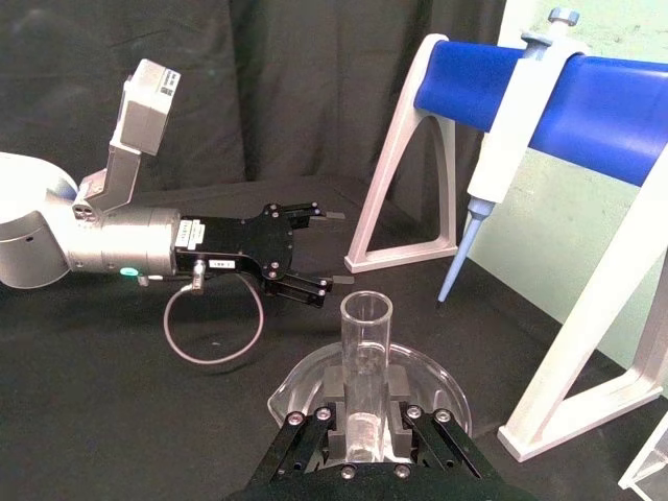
> What is the distance between the camera and the spot at column 563, row 313? Give it in cm. Use a full sentence.
From the viewpoint of this photo, the spot at column 563, row 313 is 78.7 centimeters away.
> What is the distance between the camera and the spot at column 614, row 448? Give it in cm. Use a full sentence.
The depth of the spot at column 614, row 448 is 32.2 centimeters.
> Work out which of the spot at column 132, row 243 and the spot at column 469, row 302 is closer to the camera. Use a full sentence.
Between the spot at column 132, row 243 and the spot at column 469, row 302, the one more in the foreground is the spot at column 132, row 243.
> Give the 3D distance separating the spot at column 614, row 448 and the spot at column 563, row 313. Give it in cm. Use a full sentence.
The Euclidean distance from the spot at column 614, row 448 to the spot at column 563, row 313 measures 51.7 centimeters.
